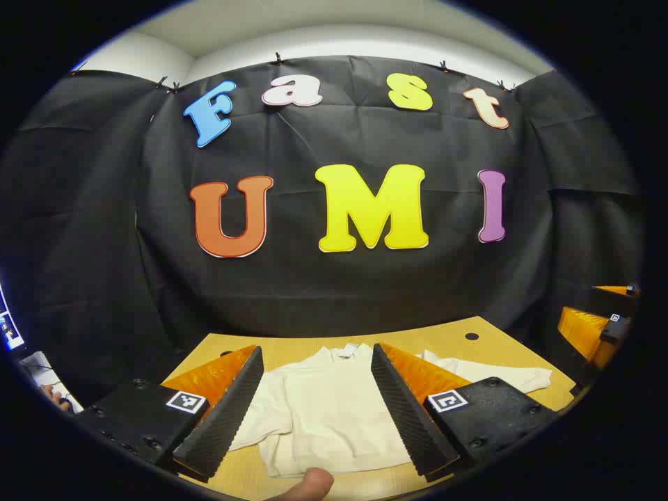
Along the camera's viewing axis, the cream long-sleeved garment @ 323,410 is 13.1 in out.
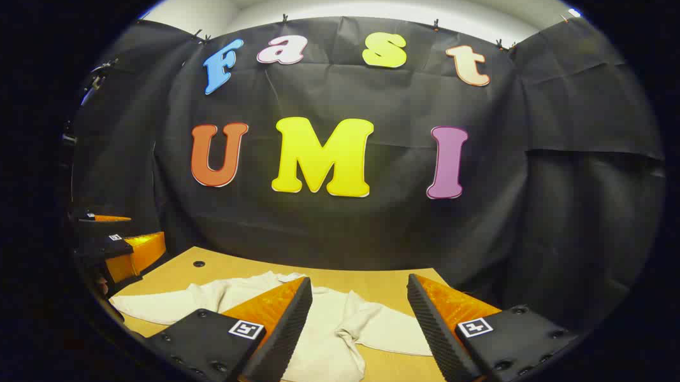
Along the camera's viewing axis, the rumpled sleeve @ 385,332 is 15.7 in out.
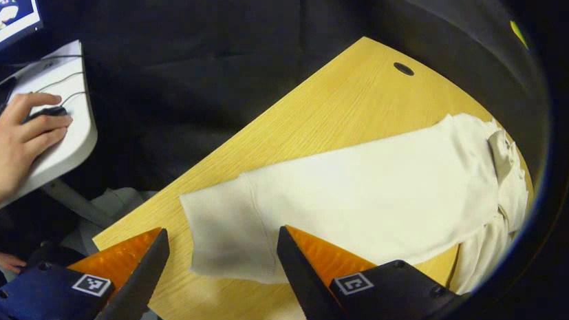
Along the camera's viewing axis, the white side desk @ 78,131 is 6.5 in out.
